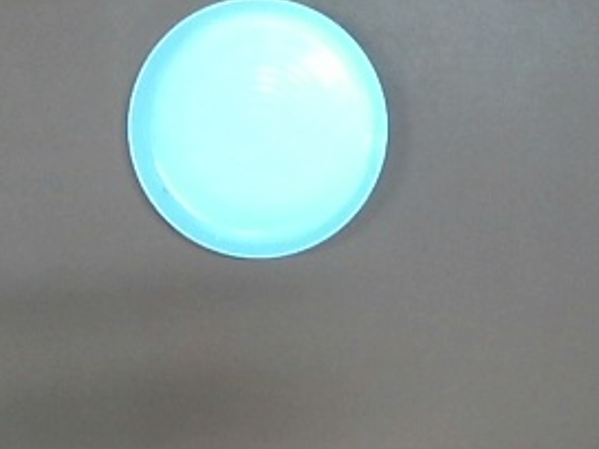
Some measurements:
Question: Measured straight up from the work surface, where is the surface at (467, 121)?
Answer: ~0 millimetres

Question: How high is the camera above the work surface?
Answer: ~628 millimetres

